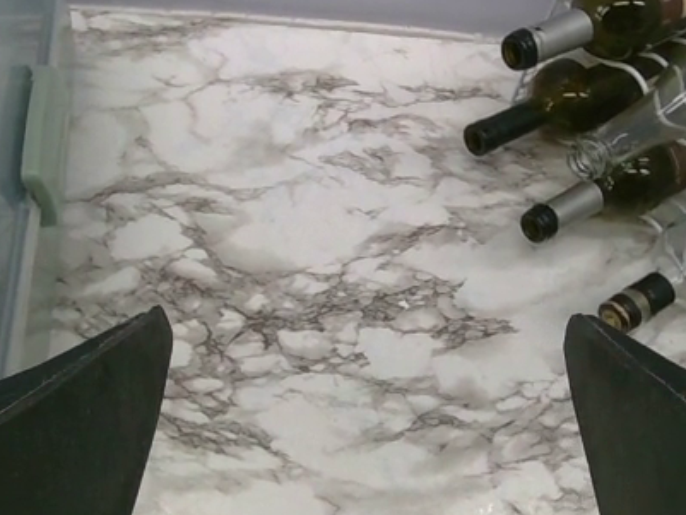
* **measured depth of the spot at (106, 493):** 12.2 cm
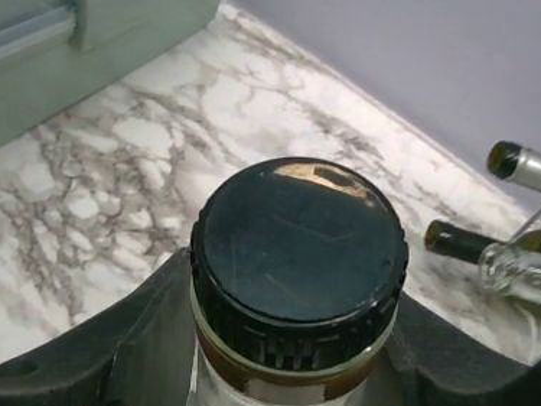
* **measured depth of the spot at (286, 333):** 9.0 cm
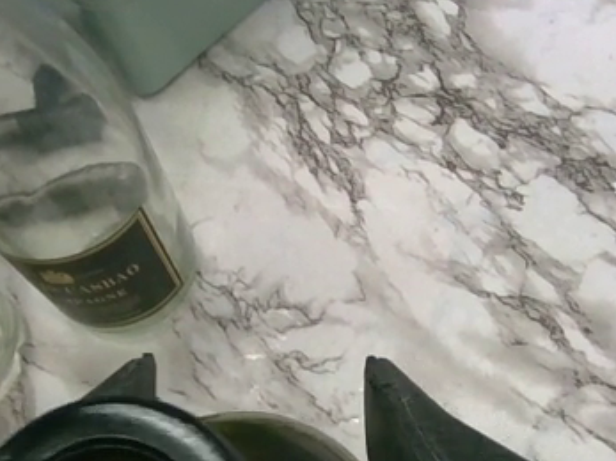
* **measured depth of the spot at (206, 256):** 39.7 cm
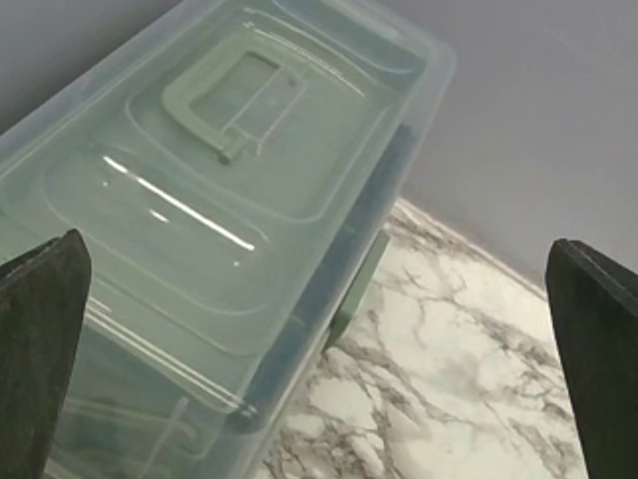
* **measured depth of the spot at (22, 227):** 36.7 cm
